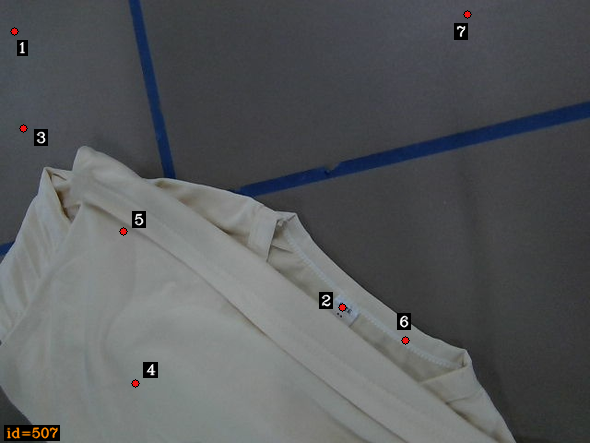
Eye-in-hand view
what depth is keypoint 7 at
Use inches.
I'd estimate 11.1 inches.
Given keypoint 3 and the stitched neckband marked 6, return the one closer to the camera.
I'd say the stitched neckband marked 6.
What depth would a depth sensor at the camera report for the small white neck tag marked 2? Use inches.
It's about 12.1 inches away.
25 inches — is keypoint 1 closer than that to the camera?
Yes
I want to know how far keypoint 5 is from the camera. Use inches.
About 13.9 inches.
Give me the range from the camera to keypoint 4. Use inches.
Its depth is about 13.8 inches.
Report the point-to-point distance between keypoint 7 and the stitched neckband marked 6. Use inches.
Looks like 8.8 inches.
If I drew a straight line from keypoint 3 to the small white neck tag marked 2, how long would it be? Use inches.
Just about 12.8 inches.
